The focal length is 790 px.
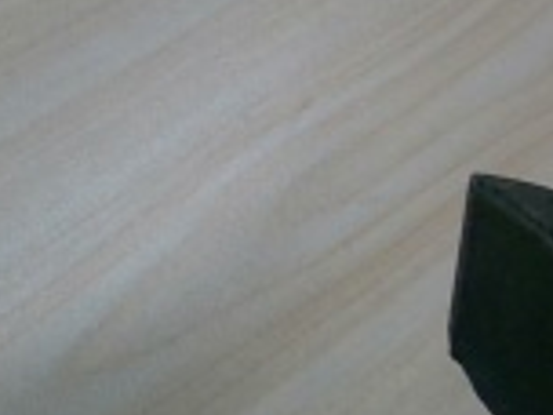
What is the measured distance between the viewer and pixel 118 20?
0.539 feet

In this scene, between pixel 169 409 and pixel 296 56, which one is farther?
pixel 296 56

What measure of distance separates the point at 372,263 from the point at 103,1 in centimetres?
7.8

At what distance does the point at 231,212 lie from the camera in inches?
5.99

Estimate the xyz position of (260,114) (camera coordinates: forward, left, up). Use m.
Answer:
(0.164, 0.004, 0.019)

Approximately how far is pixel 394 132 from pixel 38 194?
75 millimetres

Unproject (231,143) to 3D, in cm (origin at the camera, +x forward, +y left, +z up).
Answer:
(15.9, 0.9, 1.3)

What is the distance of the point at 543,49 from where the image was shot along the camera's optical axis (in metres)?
0.19

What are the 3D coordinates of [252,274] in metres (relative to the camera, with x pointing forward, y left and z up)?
(0.148, 0.005, -0.012)

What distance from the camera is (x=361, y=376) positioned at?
146mm

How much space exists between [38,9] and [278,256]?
7.2 centimetres

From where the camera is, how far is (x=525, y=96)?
0.609 feet

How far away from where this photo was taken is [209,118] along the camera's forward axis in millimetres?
160

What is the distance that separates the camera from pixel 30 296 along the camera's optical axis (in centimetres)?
13.4

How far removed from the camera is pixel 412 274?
15.8 centimetres

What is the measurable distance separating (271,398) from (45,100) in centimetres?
7.0

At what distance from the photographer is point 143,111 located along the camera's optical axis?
15.6 cm

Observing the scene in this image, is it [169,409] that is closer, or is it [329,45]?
[169,409]

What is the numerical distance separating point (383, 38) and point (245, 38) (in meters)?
0.03

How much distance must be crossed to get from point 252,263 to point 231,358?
0.061 feet
